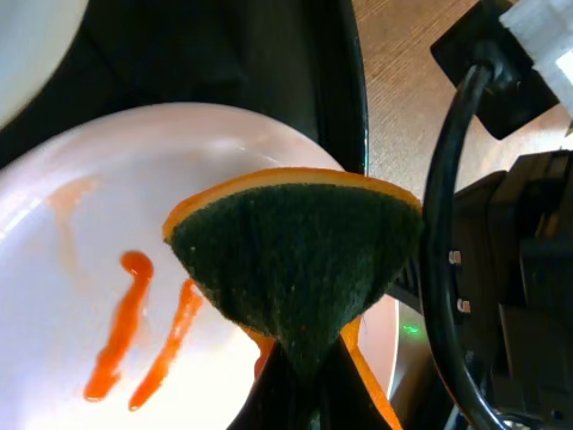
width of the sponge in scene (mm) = 39
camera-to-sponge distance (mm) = 75
